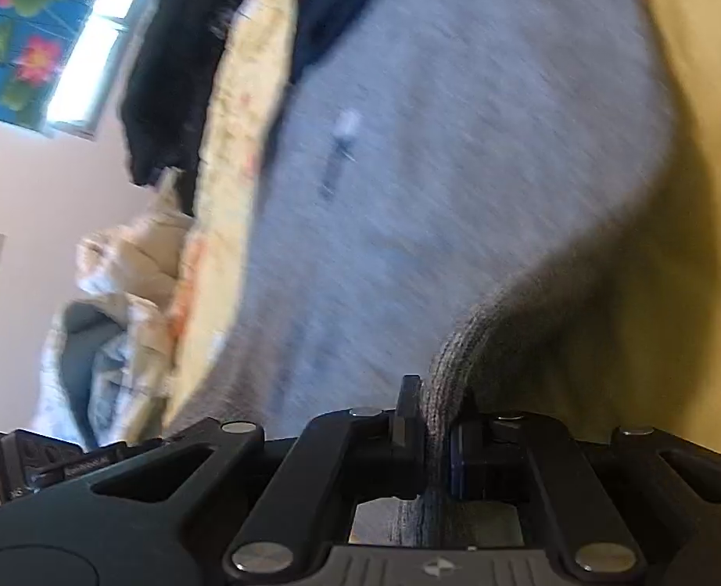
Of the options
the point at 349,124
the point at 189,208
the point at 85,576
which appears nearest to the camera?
the point at 85,576

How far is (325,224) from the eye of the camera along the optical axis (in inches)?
14.63

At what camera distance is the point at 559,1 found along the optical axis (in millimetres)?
207

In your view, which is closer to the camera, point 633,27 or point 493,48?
point 633,27

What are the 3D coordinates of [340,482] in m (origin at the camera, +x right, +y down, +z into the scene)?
(-0.003, 0.027, 0.080)

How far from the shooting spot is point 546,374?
0.17 meters

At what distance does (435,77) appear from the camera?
0.29 metres

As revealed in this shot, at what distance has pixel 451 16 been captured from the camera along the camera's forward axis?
0.944 feet

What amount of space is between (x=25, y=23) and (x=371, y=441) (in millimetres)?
2773

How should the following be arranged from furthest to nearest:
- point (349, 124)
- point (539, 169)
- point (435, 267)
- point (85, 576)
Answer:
point (349, 124)
point (435, 267)
point (539, 169)
point (85, 576)

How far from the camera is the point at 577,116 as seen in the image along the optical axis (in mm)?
185

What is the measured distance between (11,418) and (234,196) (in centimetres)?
199.1

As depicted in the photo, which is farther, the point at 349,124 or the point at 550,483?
the point at 349,124

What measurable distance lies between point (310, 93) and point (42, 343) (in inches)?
83.34

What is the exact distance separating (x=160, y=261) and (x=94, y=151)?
1485 mm

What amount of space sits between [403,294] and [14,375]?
2.35 metres

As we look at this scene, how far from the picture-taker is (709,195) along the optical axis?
13.2cm

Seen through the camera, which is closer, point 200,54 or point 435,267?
point 435,267

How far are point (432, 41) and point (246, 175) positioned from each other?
0.40m

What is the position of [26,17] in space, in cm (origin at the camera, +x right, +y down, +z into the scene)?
(-154.0, -117.2, 208.2)

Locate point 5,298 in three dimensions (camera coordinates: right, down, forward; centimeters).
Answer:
(-146.7, 4.8, 207.8)

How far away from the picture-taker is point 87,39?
222.1 centimetres

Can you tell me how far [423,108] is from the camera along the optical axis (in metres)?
0.29
